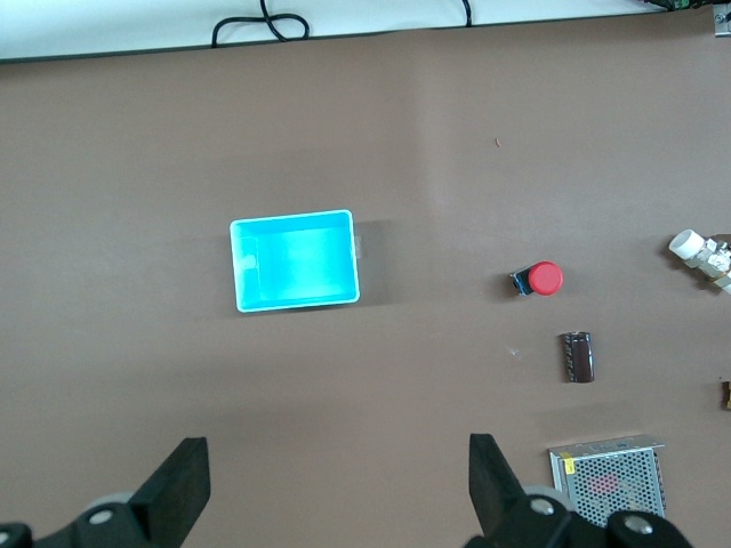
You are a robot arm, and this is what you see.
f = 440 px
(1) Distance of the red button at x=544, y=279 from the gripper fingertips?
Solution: 401 millimeters
